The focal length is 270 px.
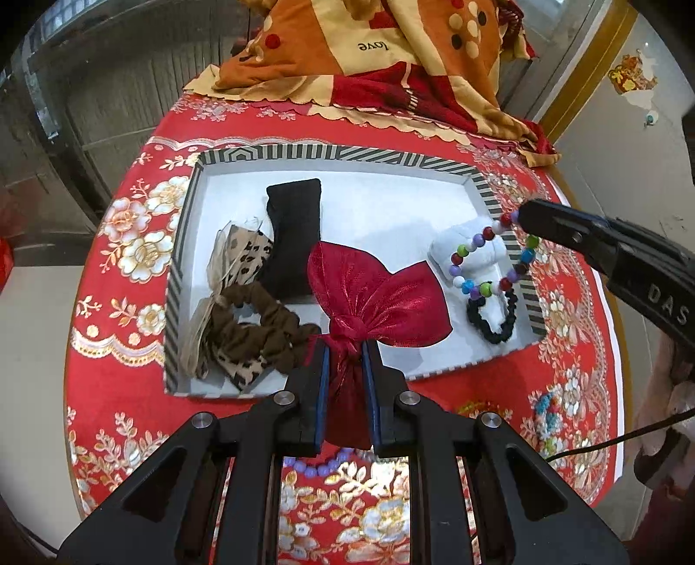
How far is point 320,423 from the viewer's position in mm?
72

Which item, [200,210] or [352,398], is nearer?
[352,398]

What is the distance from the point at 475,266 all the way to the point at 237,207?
0.779ft

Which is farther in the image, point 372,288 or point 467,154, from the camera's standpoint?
point 467,154

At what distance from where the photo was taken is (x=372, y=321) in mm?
128

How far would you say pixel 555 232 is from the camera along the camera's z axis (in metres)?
0.101

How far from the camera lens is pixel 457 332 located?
0.755 feet

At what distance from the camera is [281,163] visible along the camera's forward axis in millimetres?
259

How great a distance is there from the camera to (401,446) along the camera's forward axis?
2.63 inches

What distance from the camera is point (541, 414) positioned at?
0.205 meters

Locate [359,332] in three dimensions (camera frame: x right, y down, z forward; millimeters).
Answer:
(7, 22, 123)

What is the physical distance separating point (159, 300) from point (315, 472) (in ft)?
0.618

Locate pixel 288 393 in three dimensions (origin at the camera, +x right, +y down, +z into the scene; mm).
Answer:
(-18, 35, 80)

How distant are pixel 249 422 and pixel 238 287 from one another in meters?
0.133

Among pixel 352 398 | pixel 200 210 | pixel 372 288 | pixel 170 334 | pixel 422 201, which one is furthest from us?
pixel 422 201

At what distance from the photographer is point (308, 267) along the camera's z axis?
0.455 feet

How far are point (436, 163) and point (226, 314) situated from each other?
277 millimetres

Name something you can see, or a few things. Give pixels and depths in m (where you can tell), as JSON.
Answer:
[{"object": "red pouch", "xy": [374, 300], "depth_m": 0.131}, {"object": "tray", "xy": [435, 162], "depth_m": 0.284}, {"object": "bead bracelet", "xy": [487, 261]}]
